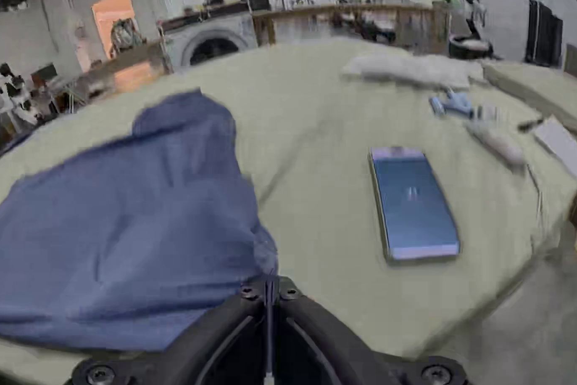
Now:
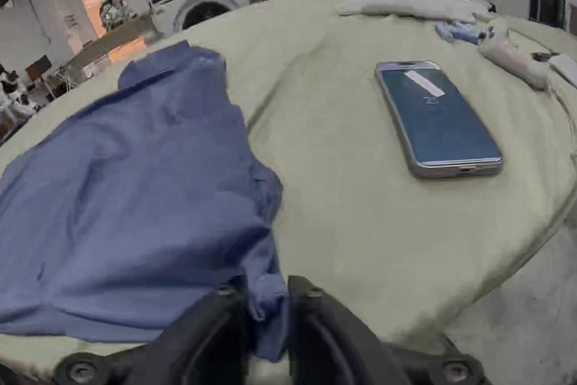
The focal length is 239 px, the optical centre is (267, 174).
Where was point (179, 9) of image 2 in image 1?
[188, 42]
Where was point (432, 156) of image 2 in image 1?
[403, 243]
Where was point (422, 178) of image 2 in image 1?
[393, 264]
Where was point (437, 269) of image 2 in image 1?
[394, 330]
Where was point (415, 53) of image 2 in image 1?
[407, 131]
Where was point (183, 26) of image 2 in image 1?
[191, 61]
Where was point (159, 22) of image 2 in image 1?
[168, 52]
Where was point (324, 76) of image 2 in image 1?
[325, 157]
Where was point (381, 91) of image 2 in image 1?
[371, 178]
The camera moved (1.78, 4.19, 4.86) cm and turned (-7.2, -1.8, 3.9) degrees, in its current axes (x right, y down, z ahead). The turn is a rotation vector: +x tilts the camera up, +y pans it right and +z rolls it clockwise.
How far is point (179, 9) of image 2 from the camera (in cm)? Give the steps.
In image 1: (188, 42)
Lens distortion: too large to triangulate
Depth ≈ 120.7 cm
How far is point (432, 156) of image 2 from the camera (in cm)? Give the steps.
In image 1: (403, 243)
Lens distortion: too large to triangulate
Depth ≈ 13.2 cm
